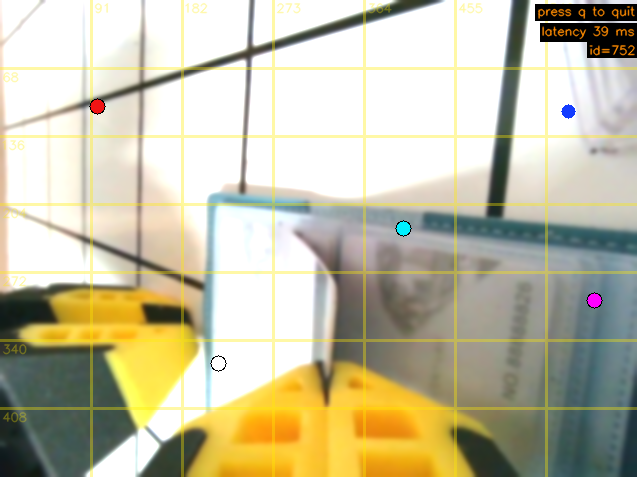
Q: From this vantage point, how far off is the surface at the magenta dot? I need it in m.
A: From the viewpoint of this photo, the surface at the magenta dot is 0.076 m away.
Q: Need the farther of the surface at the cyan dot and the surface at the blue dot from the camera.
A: Of the pair the surface at the cyan dot and the surface at the blue dot, the one farther out is the surface at the cyan dot.
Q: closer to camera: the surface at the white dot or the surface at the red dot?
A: Of the surface at the white dot and the surface at the red dot, the one in front from the camera's view is the surface at the white dot.
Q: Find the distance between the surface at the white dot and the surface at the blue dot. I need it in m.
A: The real-world distance between the surface at the white dot and the surface at the blue dot is approximately 0.148 m.
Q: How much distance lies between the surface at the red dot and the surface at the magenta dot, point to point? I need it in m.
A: The surface at the red dot and the surface at the magenta dot sit about 0.300 m from each other.
